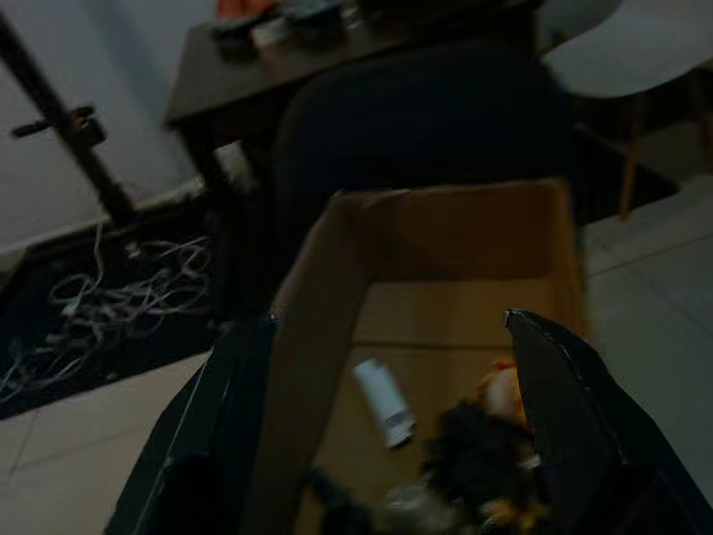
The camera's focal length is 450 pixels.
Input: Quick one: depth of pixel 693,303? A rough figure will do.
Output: Roughly 103 centimetres.
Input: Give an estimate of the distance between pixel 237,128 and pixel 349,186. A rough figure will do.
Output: Roughly 26 centimetres.
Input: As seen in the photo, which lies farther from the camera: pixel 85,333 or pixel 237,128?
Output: Pixel 85,333.
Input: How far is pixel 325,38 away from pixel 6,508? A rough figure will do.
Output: Roughly 123 centimetres.
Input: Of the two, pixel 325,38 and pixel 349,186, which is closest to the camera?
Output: Pixel 349,186.
